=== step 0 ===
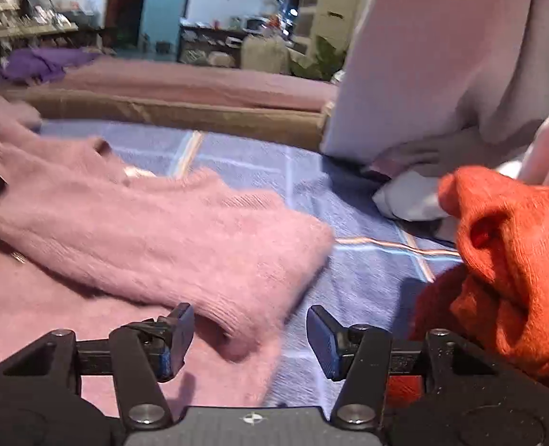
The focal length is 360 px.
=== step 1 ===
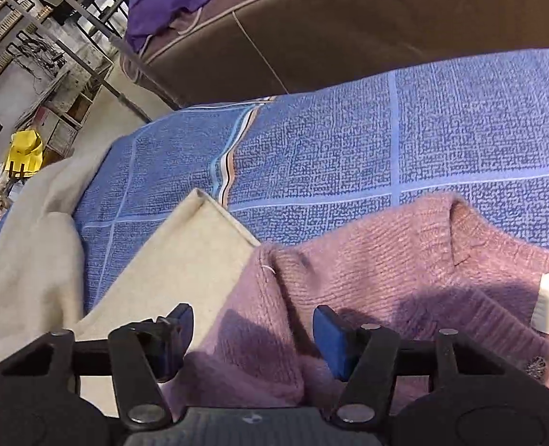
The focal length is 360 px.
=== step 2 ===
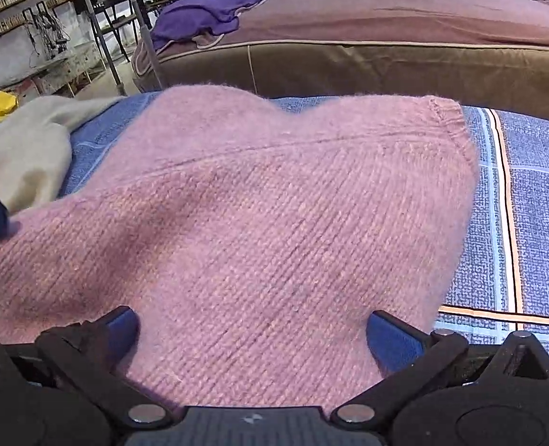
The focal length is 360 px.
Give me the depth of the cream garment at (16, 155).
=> It's about 377 mm away.
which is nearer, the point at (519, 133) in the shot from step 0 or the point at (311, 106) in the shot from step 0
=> The point at (519, 133) in the shot from step 0 is in front.
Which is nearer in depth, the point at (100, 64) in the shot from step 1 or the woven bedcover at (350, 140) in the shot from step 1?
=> Should be the woven bedcover at (350, 140) in the shot from step 1.
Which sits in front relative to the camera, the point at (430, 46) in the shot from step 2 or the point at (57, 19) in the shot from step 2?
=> The closer one is the point at (430, 46) in the shot from step 2.
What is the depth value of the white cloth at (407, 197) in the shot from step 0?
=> About 489 mm from the camera.
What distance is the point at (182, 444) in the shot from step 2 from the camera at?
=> The point at (182, 444) in the shot from step 2 sits about 48 mm away.
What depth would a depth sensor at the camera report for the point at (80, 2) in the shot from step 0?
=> Estimated at 3898 mm.
